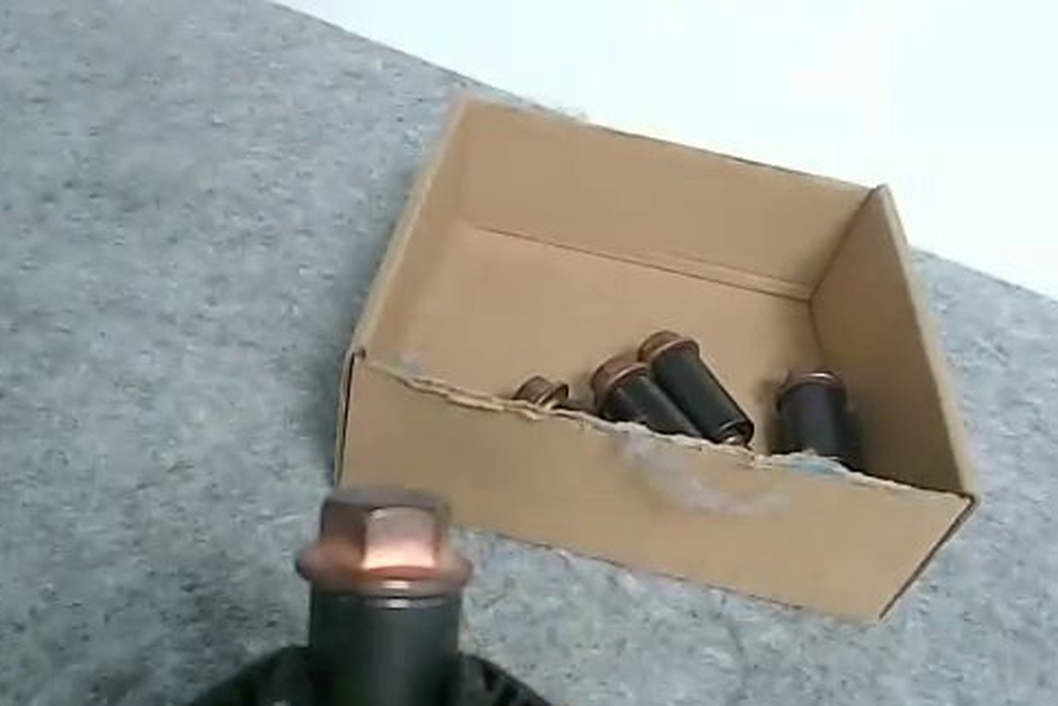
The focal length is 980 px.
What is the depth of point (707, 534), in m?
0.248
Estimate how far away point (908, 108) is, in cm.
38.8
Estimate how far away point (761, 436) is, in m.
0.308
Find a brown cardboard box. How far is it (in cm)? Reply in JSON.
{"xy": [558, 239], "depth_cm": 36.6}
